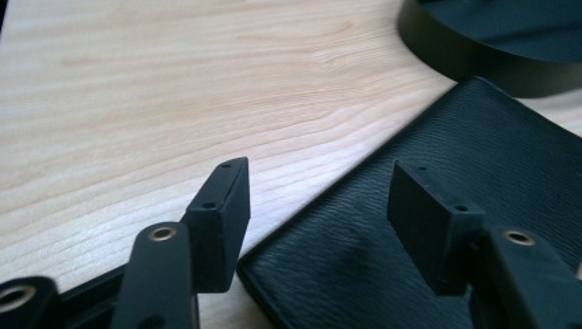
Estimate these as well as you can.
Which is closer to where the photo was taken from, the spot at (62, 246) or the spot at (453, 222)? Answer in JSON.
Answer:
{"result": "spot at (453, 222)"}
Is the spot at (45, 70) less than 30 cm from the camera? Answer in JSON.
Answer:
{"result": true}
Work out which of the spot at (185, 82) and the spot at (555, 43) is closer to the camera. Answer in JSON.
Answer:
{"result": "spot at (185, 82)"}
